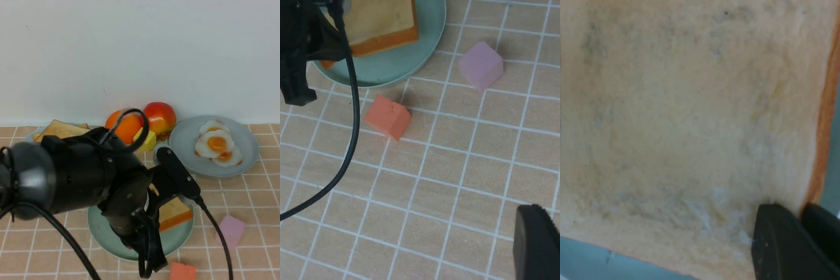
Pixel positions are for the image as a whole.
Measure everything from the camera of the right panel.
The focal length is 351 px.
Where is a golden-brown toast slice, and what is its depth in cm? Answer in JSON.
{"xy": [681, 128], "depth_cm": 11.7}
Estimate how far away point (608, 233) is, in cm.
13.3
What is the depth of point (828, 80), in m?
0.098
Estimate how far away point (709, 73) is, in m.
0.110
